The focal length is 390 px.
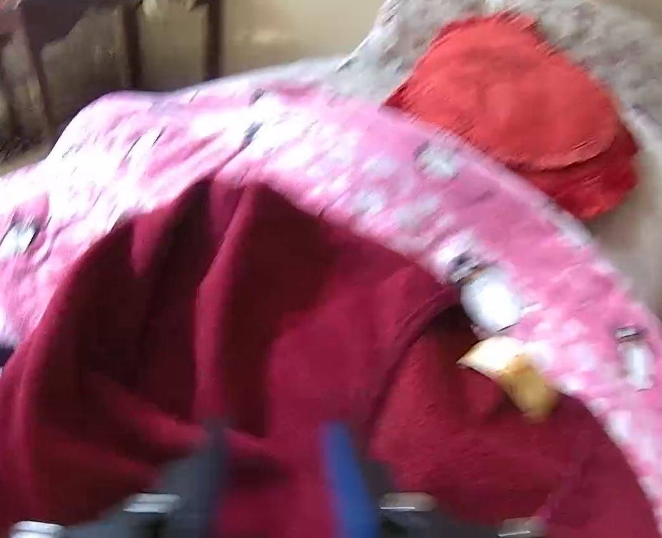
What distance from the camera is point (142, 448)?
5.13 inches

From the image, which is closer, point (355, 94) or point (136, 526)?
point (136, 526)

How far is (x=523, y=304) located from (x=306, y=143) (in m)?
0.166

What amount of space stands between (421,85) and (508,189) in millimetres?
393

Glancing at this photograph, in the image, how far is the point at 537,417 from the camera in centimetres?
13.6

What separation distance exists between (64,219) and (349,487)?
27.9 cm

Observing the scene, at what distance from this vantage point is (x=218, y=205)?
186mm

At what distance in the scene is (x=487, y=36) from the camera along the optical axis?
20.85 inches

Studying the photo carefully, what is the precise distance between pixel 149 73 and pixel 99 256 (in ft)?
7.329

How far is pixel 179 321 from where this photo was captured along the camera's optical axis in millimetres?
166

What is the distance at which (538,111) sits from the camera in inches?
17.27

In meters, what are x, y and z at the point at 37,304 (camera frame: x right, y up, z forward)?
(-0.187, -0.016, 0.197)

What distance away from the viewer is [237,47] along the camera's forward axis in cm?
143.5

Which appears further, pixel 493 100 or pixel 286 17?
pixel 286 17

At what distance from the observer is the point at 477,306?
187mm

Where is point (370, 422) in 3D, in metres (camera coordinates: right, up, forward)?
(0.016, -0.057, 0.139)

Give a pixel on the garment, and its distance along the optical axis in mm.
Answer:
[205, 338], 154 mm

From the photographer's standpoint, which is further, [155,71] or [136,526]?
[155,71]
